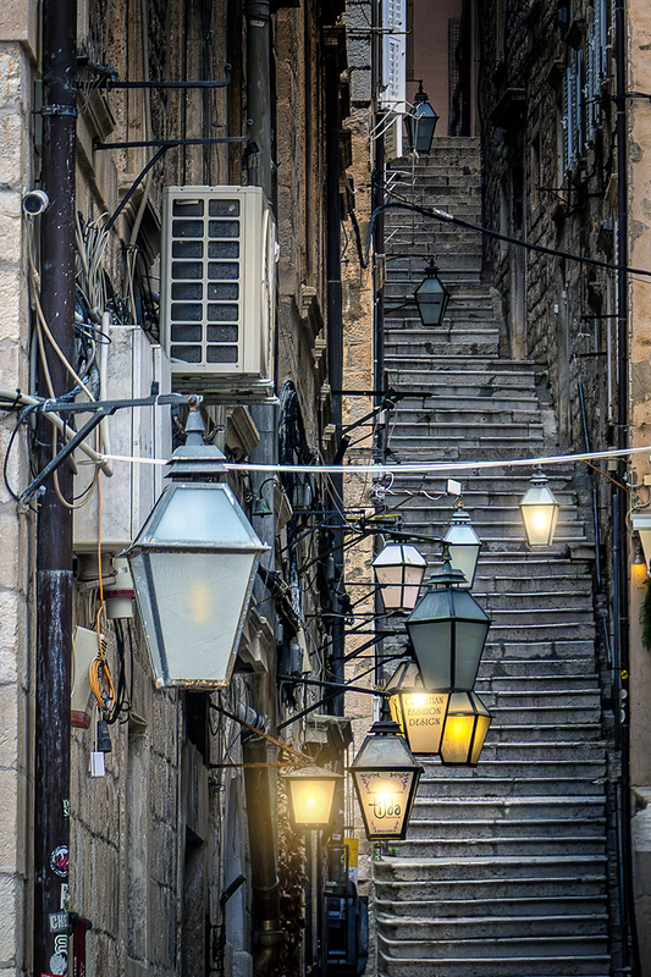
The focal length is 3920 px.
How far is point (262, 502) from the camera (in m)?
17.948
